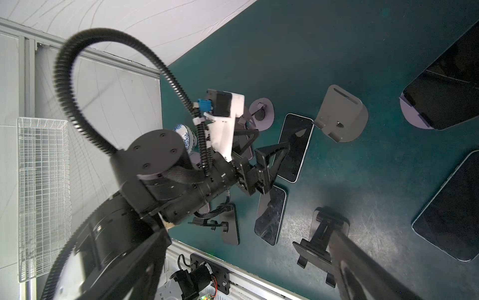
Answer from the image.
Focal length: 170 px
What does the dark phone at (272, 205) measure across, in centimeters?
Close to 7.2 centimeters.
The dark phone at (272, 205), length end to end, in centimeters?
It's about 14.6 centimeters long.
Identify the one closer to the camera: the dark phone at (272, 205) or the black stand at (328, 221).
That would be the black stand.
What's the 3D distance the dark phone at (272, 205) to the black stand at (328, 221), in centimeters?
My estimate is 14.1 centimeters.
